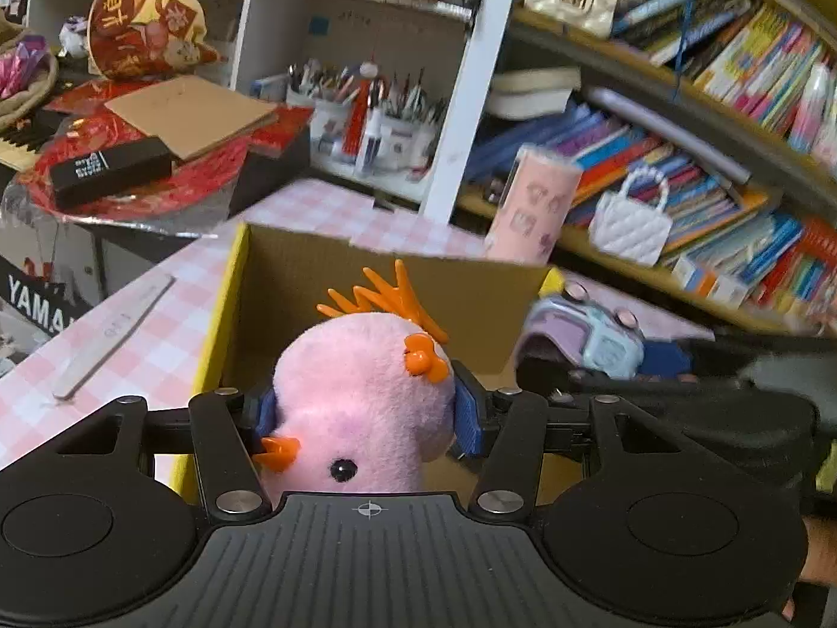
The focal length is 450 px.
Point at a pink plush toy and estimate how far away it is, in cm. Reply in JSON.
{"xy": [365, 383], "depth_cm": 10.7}
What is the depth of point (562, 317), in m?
0.19
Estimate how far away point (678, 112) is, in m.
0.58
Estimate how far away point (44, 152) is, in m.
0.52
